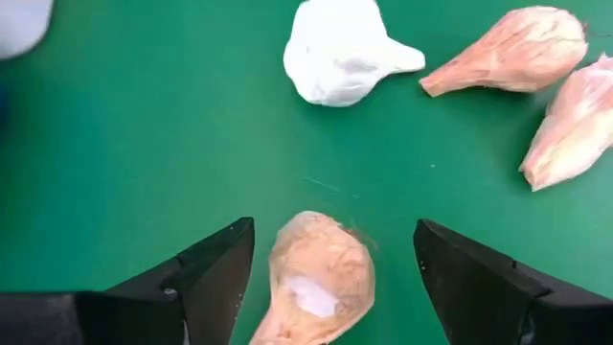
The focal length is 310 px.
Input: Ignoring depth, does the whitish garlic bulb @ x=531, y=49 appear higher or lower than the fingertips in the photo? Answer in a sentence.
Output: The whitish garlic bulb @ x=531, y=49 is higher in the photo.
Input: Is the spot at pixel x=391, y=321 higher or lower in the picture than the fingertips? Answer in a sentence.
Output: In the picture, the spot at pixel x=391, y=321 appears lower than the fingertips.
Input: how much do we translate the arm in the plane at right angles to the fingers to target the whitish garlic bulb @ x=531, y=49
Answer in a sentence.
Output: Getting the TCP in line with the whitish garlic bulb @ x=531, y=49 takes 9.2 cm to the right and 6.2 cm up.
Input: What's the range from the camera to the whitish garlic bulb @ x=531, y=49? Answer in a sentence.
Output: As far as I can tell, the whitish garlic bulb @ x=531, y=49 is 14.2 cm from the camera.
